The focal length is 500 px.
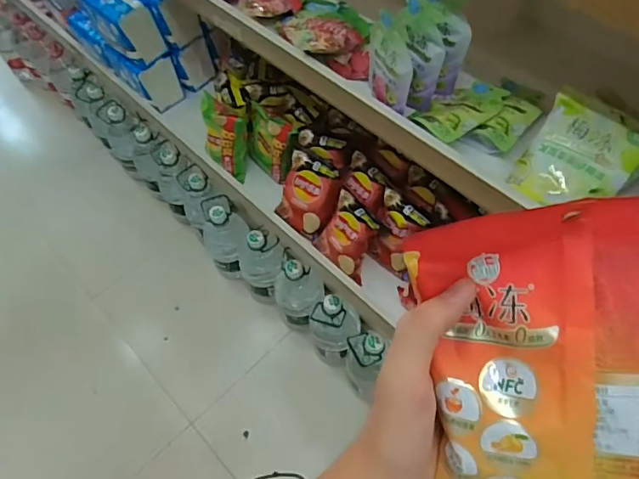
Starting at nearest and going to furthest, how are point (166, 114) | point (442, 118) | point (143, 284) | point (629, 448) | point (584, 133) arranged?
1. point (629, 448)
2. point (584, 133)
3. point (442, 118)
4. point (166, 114)
5. point (143, 284)

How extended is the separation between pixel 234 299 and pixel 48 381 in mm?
659

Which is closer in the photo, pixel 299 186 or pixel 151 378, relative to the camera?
pixel 299 186

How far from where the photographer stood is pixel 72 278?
1776 millimetres

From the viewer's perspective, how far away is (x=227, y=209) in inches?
61.98

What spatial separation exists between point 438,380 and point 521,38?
3.285 feet

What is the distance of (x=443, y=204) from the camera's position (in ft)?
3.562

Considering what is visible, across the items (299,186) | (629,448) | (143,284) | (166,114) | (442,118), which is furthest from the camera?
(143,284)

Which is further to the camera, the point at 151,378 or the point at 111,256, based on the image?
the point at 111,256

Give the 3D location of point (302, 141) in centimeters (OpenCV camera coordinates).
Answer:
(-4.3, -24.0, 123.3)

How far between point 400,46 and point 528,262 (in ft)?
2.134

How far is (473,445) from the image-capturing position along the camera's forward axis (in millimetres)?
268

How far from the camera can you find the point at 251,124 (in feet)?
4.401

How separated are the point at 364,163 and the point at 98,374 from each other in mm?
1132

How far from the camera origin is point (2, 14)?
2198mm

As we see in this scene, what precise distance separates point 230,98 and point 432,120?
63.9 cm

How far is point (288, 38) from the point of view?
1.033 meters

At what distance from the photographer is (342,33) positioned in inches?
38.39

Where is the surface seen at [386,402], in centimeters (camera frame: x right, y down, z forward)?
(3.5, 8.6, 26.5)

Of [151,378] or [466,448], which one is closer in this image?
[466,448]

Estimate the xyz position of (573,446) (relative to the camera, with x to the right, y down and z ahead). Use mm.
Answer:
(126, 103, 250)

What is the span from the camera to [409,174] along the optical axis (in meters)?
1.182

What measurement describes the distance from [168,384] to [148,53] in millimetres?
1010
